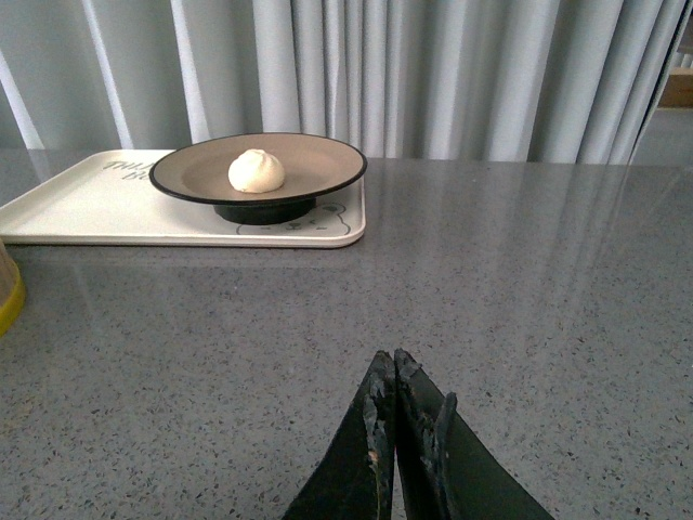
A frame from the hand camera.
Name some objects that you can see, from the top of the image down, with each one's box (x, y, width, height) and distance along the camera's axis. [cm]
white curtain: [0, 0, 691, 164]; 59.1 cm
brown round plate: [149, 133, 218, 91]; 50.5 cm
white tray: [0, 151, 366, 97]; 50.4 cm
yellow brown object: [0, 240, 26, 96]; 31.5 cm

